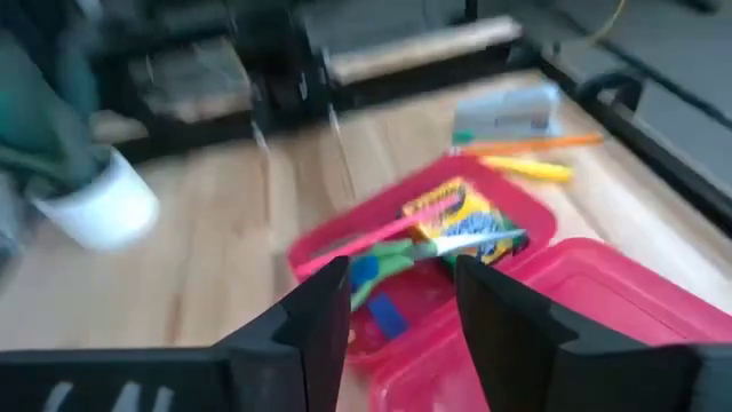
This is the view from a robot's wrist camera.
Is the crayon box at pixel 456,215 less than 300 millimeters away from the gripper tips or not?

yes

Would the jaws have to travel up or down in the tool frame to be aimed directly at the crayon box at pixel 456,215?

down

